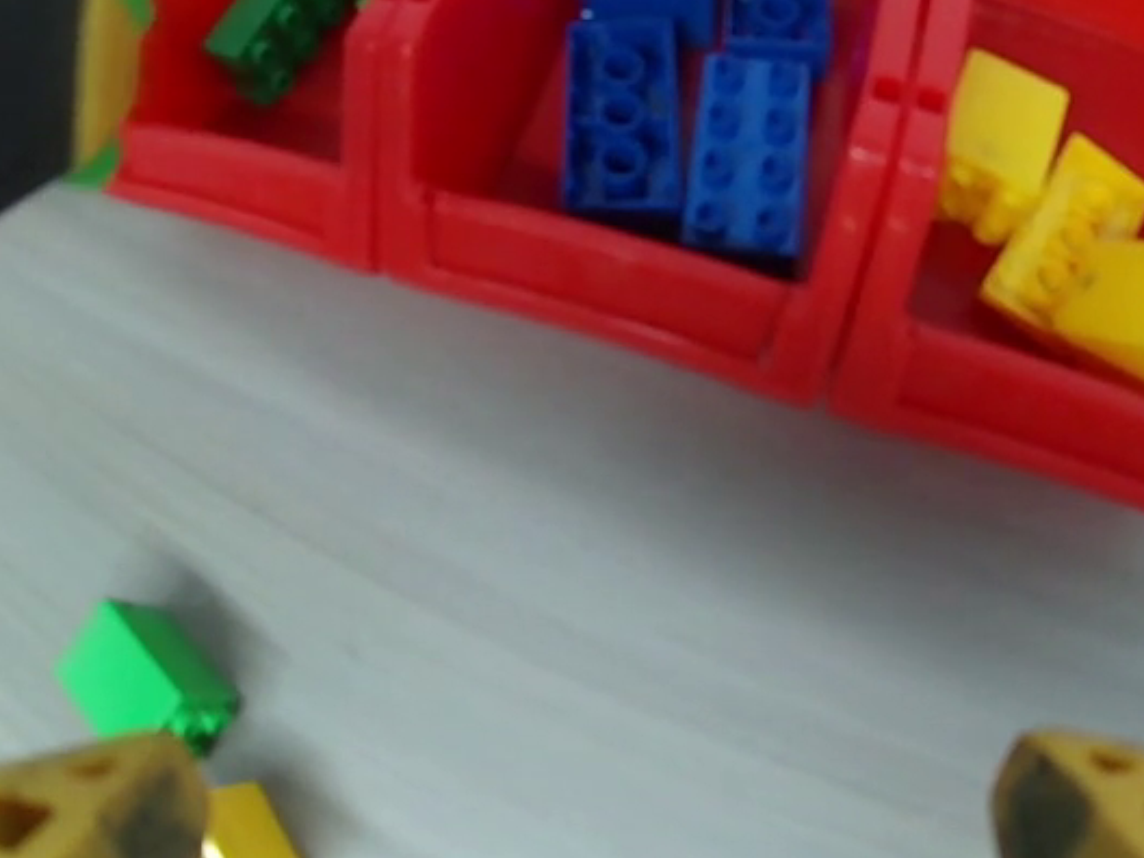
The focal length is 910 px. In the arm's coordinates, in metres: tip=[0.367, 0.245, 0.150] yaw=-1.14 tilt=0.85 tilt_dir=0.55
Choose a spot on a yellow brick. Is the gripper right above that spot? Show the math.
Yellow brick: at (1006, 120)
Where the gripper would land: (695, 735)
Offset right in the picture ≈ 0.094 m
Offset up in the picture ≈ 0.153 m
Picture right, in the arm's axes = (cos(yaw), sin(yaw)) = (cos(-1.14), sin(-1.14)) = (0.418, -0.909)
Picture up, in the arm's axes = (-sin(yaw), cos(yaw)) = (0.909, 0.418)
Move = offset right · picture right + offset up · picture up = 0.094 · (0.418, -0.909) + 0.153 · (0.909, 0.418) = (0.178, -0.021) m
Goal = tip + move = (0.367, 0.245) + (0.178, -0.021) = (0.545, 0.224) m
Length of the move = √(0.178² + (-0.021)²) = 0.179 m
Lined up (within 0.02 m)? 0.179 ≥ 0.02, so no
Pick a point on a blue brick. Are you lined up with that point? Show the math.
Blue brick: at (752, 107)
Where the gripper would land: (695, 735)
Offset right in the picture ≈ 0.024 m
Offset up in the picture ≈ 0.167 m
Picture right, in the arm's axes = (cos(yaw), sin(yaw)) = (cos(-1.14), sin(-1.14)) = (0.418, -0.909)
Picture up, in the arm's axes = (-sin(yaw), cos(yaw)) = (0.909, 0.418)
Move = offset right · picture right + offset up · picture up = 0.024 · (0.418, -0.909) + 0.167 · (0.909, 0.418) = (0.162, 0.048) m
Goal = tip + move = (0.367, 0.245) + (0.162, 0.048) = (0.529, 0.293) m
Length of the move = √(0.162² + 0.048²) = 0.169 m
Lined up (within 0.02 m)? 0.169 ≥ 0.02, so no
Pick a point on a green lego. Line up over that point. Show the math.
Green lego: at (133, 668)
Where the gripper would land: (695, 735)
Offset right in the picture ≈ -0.148 m
Offset up in the picture ≈ 0.010 m
Picture right, in the arm's axes = (cos(yaw), sin(yaw)) = (cos(-1.14), sin(-1.14)) = (0.418, -0.909)
Picture up, in the arm's axes = (-sin(yaw), cos(yaw)) = (0.909, 0.418)
Move = offset right · picture right + offset up · picture up = -0.148 · (0.418, -0.909) + 0.010 · (0.909, 0.418) = (-0.053, 0.139) m
Goal = tip + move = (0.367, 0.245) + (-0.053, 0.139) = (0.314, 0.384) m
Length of the move = √((-0.053)² + 0.139²) = 0.149 m
Lined up before moving (within 0.02 m)? 0.149 ≥ 0.02, so no
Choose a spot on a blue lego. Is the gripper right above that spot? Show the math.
Blue lego: at (776, 1)
Where the gripper would land: (695, 735)
Offset right in the picture ≈ 0.035 m
Offset up in the picture ≈ 0.204 m
Picture right, in the arm's axes = (cos(yaw), sin(yaw)) = (cos(-1.14), sin(-1.14)) = (0.418, -0.909)
Picture up, in the arm's axes = (-sin(yaw), cos(yaw)) = (0.909, 0.418)
Move = offset right · picture right + offset up · picture up = 0.035 · (0.418, -0.909) + 0.204 · (0.909, 0.418) = (0.200, 0.053) m
Goal = tip + move = (0.367, 0.245) + (0.200, 0.053) = (0.567, 0.298) m
Length of the move = √(0.200² + 0.053²) = 0.207 m
Lined up (within 0.02 m)? 0.207 ≥ 0.02, so no
